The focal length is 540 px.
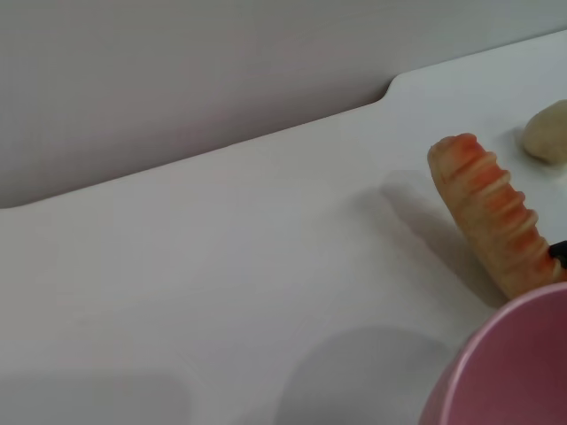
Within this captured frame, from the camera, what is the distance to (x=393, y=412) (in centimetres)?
28.7

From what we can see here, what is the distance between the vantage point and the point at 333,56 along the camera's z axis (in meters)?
0.430

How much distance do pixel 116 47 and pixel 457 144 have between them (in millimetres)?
213

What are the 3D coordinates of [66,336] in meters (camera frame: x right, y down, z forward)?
(-0.105, 0.061, 0.272)

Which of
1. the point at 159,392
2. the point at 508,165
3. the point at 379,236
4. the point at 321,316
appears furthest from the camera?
the point at 508,165

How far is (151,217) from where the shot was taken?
33.4cm

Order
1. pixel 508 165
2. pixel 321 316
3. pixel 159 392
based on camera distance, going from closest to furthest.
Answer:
1. pixel 159 392
2. pixel 321 316
3. pixel 508 165

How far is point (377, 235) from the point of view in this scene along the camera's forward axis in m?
0.369

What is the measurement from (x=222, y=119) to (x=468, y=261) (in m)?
0.204

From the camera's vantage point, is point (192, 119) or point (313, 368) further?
point (192, 119)

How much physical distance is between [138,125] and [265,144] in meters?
0.095

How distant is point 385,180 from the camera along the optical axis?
0.408 meters

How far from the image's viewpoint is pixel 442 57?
0.538 m

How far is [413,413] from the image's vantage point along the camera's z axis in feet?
0.948

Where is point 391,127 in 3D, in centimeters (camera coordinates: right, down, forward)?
(9.5, -7.3, 45.4)

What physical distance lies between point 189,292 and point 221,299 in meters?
0.018

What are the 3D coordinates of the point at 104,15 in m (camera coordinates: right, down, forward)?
(-0.091, -0.105, 0.287)

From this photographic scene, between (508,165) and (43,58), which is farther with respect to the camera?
(508,165)

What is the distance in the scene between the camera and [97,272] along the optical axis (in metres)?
0.300

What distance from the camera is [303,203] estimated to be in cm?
37.3

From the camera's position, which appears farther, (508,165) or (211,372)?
(508,165)

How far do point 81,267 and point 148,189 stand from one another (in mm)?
71

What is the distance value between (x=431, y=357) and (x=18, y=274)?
233 millimetres
